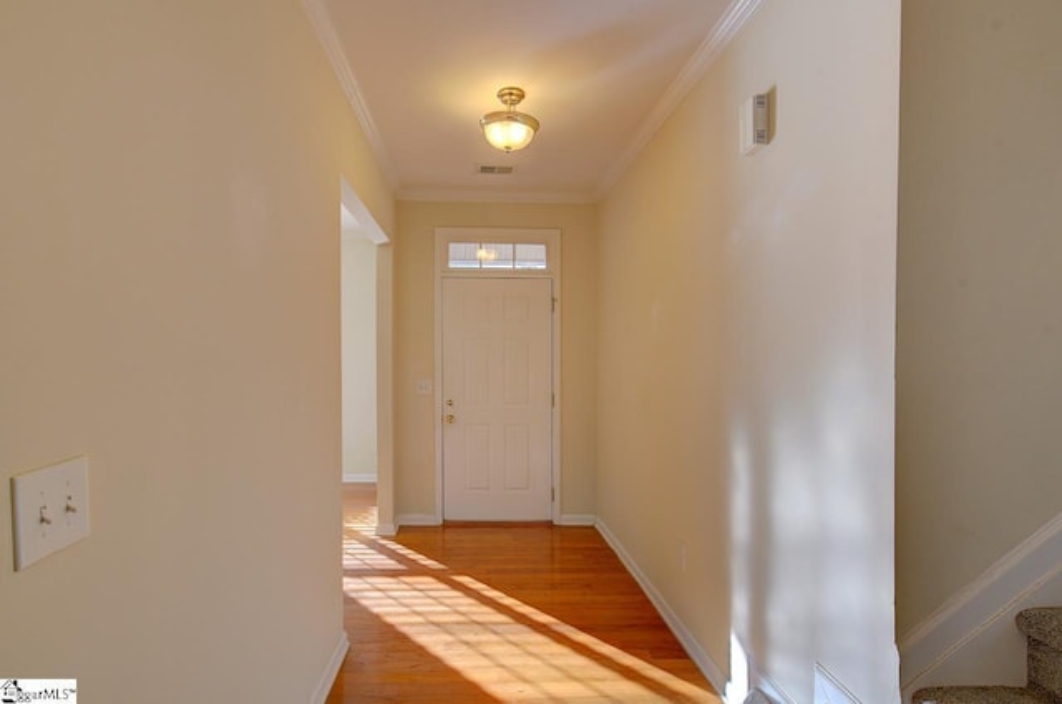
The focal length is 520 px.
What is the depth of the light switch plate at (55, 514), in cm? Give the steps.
Endpoints: (84, 458), (15, 570)
Real span: about 18.8 cm
Apparent span = sqrt((84 - 15)^2 + (570 - 458)^2) = 132 px
Distance = focal length * real span / apparent span = 520 * 18.8 / 132 = 74.1 cm
